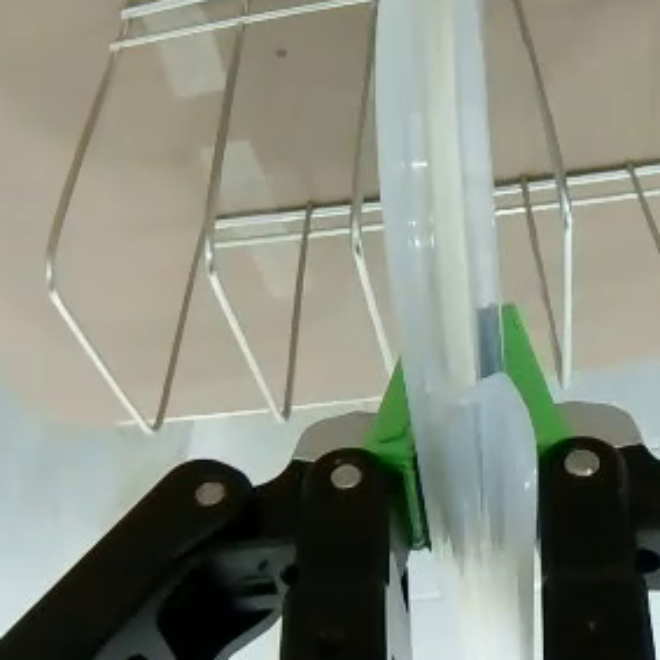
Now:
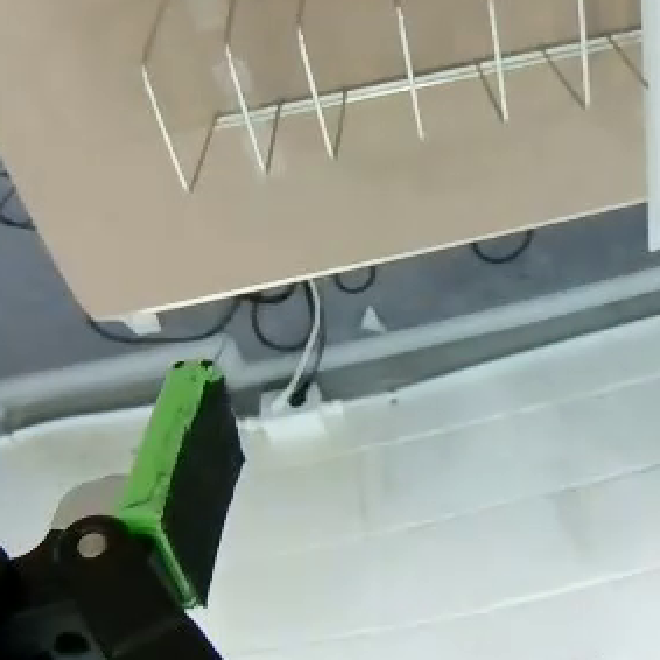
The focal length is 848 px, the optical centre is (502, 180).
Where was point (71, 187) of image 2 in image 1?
[2, 285]
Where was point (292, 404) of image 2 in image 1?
hidden
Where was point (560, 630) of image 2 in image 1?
hidden
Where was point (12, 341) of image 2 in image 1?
hidden
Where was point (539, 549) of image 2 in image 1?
hidden
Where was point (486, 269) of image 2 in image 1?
hidden
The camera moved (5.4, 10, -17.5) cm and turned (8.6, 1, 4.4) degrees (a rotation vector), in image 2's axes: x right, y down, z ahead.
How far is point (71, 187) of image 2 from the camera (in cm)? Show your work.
Match in image 1: (2, 285)
Lens distortion: too large to triangulate
Depth ≈ 46.9 cm
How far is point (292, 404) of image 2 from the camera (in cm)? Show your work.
Match in image 1: hidden, so can't triangulate
Depth ≈ 176.6 cm
